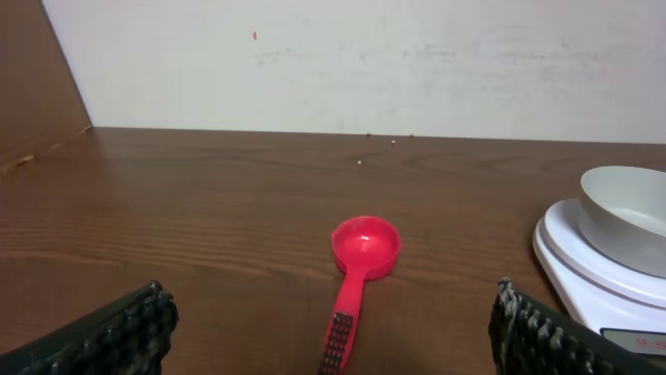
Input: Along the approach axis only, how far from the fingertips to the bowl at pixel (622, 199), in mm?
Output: 225 mm
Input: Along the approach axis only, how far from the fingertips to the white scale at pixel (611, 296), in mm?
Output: 136 mm
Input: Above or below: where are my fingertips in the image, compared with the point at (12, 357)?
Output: above
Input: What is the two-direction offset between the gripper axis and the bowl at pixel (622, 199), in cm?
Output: right by 28.7 cm / down by 8.6 cm
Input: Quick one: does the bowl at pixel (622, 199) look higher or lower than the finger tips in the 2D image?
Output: higher
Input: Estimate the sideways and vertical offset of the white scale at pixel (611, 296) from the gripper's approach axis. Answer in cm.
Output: right by 22.5 cm / down by 12.7 cm
